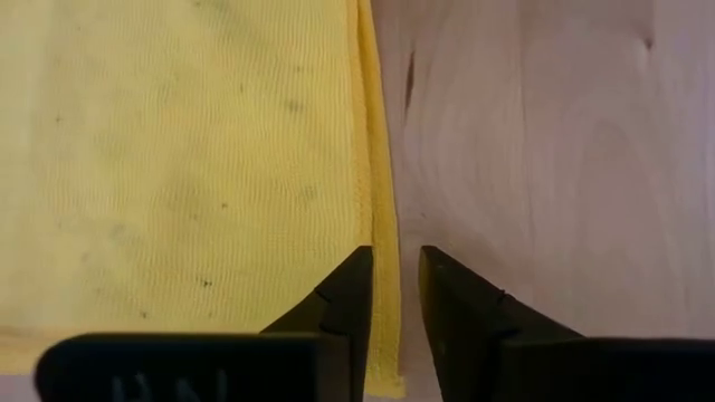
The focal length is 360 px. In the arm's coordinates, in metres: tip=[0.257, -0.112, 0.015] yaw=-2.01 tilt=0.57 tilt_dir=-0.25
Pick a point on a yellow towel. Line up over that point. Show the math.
Yellow towel: at (197, 184)
Where the gripper would land: (395, 269)
Gap right in the image ≈ -0.076 m
Gap up in the image ≈ 0.033 m
Image right, in the arm's axes = (cos(yaw), sin(yaw)) = (cos(-2.01), sin(-2.01)) = (-0.425, -0.905)
Image up, in the arm's axes = (-sin(yaw), cos(yaw)) = (0.905, -0.425)
Move = gap right × image right + gap up × image up = -0.076 × (-0.425, -0.905) + 0.033 × (0.905, -0.425) = (0.062, 0.055) m
Goal = tip + move = (0.257, -0.112) + (0.062, 0.055) = (0.319, -0.057) m
Distance to move = √(0.062² + 0.055²) = 0.083 m
Lined up before moving (within 0.02 m)? 0.083 ≥ 0.02, so no
